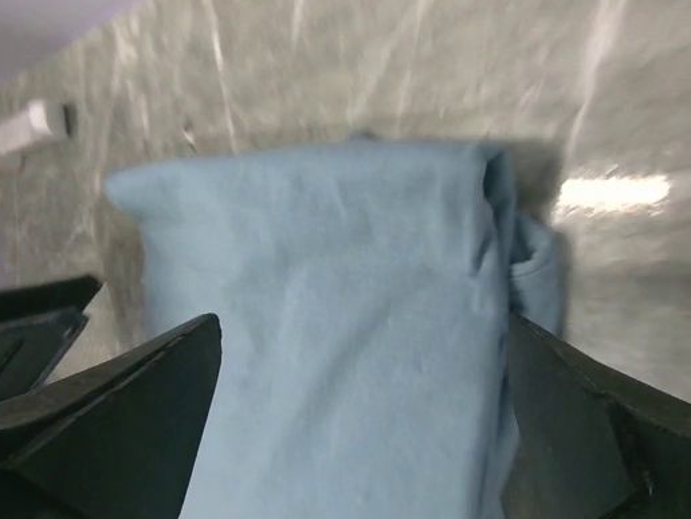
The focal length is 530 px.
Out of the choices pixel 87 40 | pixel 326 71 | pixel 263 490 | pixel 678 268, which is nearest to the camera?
pixel 678 268

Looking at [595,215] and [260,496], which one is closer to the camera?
[595,215]

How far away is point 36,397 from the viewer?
92mm

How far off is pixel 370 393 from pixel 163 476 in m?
0.111

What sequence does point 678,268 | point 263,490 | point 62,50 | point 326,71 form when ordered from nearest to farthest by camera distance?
1. point 678,268
2. point 326,71
3. point 263,490
4. point 62,50

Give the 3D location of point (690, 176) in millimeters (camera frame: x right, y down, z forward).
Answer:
(95, -23, 138)

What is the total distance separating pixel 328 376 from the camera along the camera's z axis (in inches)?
9.02

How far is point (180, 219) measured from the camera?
0.293m

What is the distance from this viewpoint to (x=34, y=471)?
0.073m

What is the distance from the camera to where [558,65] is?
0.525 feet

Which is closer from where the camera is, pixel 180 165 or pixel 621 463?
pixel 621 463

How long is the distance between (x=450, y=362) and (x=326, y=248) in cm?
7.0

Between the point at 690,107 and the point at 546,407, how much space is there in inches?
3.67

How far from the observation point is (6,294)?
0.400m

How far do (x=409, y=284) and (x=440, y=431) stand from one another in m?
0.054

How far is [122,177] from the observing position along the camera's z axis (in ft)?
1.022

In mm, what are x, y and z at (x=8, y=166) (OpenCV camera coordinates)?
(-351, -96, 569)

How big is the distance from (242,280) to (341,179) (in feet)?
0.306

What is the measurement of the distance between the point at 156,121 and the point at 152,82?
0.025m

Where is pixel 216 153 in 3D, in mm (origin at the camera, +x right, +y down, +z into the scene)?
(-73, -60, 305)

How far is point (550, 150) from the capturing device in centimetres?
16.6

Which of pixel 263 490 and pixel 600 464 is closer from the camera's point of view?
pixel 600 464

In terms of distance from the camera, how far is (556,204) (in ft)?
0.547
